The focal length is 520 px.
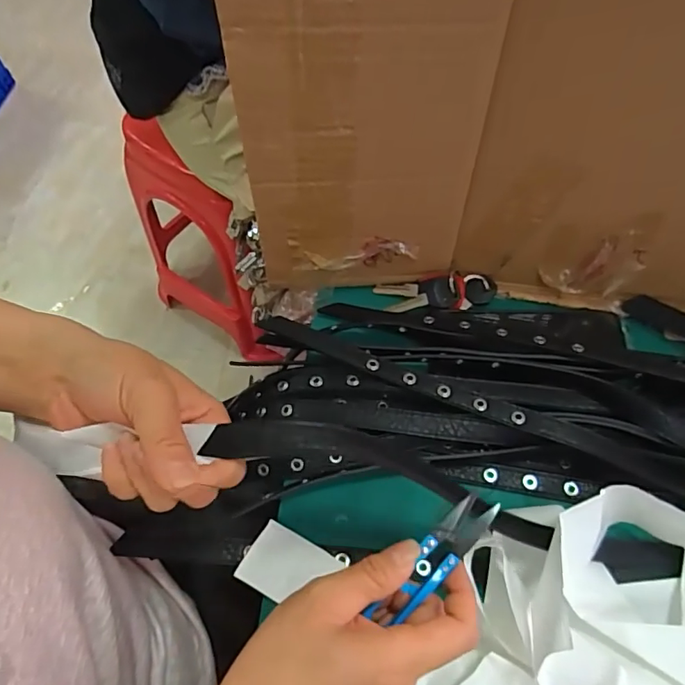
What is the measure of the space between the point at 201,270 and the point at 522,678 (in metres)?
1.240

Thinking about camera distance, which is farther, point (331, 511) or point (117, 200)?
point (117, 200)

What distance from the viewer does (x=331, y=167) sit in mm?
386

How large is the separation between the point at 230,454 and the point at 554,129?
0.302 metres

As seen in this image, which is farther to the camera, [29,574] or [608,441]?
[608,441]

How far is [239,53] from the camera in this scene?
1.070ft

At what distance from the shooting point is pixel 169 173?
94.1cm

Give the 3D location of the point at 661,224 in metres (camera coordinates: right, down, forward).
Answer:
(0.242, -0.088, 0.397)

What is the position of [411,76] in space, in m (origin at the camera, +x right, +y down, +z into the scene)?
(0.043, -0.162, 0.337)

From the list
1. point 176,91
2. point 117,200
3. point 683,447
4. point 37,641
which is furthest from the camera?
point 117,200

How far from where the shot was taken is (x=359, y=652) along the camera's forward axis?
226mm

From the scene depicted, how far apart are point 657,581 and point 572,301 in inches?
9.45

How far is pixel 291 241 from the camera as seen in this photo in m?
0.439

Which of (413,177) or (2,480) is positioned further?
(413,177)

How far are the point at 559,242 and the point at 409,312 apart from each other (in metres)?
0.135

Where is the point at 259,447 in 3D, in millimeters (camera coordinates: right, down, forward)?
(-43, 57, 269)

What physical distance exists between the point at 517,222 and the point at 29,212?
1.527m

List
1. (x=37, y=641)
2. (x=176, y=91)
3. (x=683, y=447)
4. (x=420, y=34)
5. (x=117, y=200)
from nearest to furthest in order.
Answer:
(x=37, y=641)
(x=420, y=34)
(x=683, y=447)
(x=176, y=91)
(x=117, y=200)

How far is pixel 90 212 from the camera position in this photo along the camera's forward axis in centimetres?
150.8

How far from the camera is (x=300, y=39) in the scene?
0.319 m

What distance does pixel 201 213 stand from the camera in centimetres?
96.4

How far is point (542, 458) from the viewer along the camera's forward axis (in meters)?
0.394

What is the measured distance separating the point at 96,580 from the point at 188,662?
0.154m
